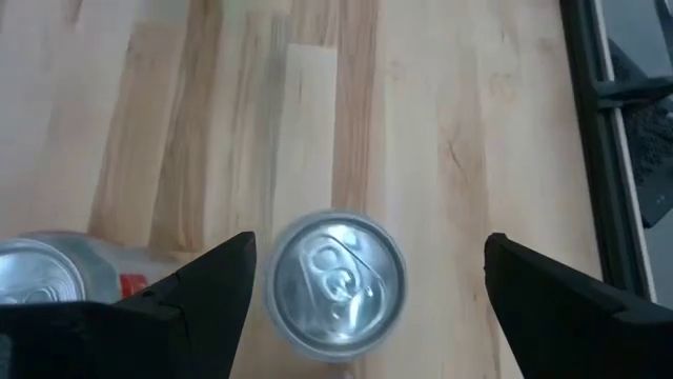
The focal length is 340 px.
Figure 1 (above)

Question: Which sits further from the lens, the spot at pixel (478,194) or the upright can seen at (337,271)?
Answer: The spot at pixel (478,194).

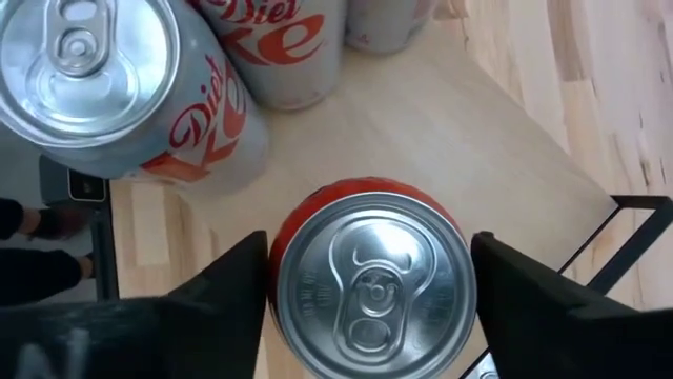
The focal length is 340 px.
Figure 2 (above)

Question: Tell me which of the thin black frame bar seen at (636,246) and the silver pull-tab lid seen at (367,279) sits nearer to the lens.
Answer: The silver pull-tab lid.

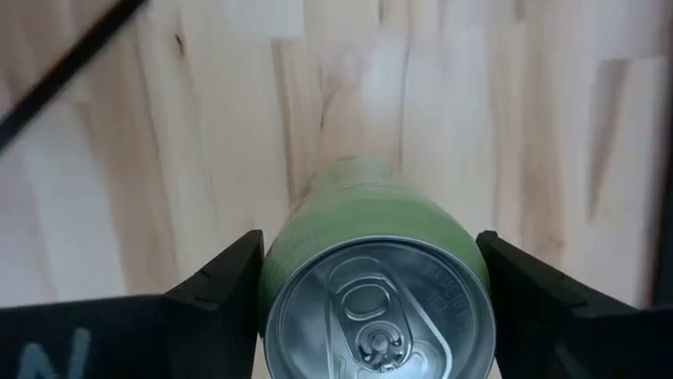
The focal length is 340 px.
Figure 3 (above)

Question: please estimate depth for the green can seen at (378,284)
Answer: 8.3 cm.

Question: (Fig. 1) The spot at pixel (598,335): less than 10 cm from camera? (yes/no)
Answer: Yes.

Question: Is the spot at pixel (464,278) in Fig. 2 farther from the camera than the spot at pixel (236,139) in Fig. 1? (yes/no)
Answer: No.

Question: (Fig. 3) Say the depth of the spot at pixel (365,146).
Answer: 20.2 cm.

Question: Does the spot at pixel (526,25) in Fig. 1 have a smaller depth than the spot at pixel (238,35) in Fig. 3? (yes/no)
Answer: No.

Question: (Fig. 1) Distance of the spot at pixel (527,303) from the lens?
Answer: 8.2 cm.

